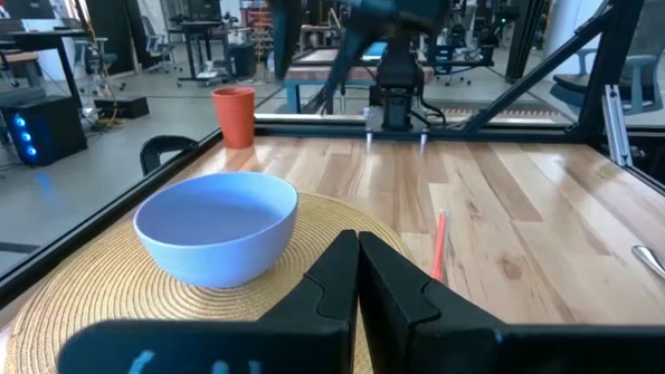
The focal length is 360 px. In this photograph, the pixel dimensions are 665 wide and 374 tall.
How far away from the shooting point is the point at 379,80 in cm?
68.5

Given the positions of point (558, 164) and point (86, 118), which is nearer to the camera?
point (558, 164)

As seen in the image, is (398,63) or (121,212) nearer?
(121,212)

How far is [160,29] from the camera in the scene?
15.565ft

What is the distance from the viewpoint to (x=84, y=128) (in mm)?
3759

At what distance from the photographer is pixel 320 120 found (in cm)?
83.9

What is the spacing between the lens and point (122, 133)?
151.58 inches

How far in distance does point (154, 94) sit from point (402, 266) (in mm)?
6002

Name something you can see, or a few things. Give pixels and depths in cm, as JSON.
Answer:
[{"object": "bowl", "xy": [218, 224], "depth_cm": 39.7}]

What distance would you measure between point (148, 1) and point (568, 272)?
5524 mm

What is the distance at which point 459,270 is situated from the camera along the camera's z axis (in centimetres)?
36.4

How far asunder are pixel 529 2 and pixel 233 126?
160.32 inches

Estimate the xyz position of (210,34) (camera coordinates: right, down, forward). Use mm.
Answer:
(-1628, -2047, 4806)

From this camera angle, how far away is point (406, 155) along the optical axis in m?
0.661

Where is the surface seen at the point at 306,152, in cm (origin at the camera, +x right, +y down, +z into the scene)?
(-4.9, -6.6, 69.5)

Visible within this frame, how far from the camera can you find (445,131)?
72.4 cm

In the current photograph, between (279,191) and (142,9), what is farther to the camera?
(142,9)

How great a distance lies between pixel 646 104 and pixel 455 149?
2284mm
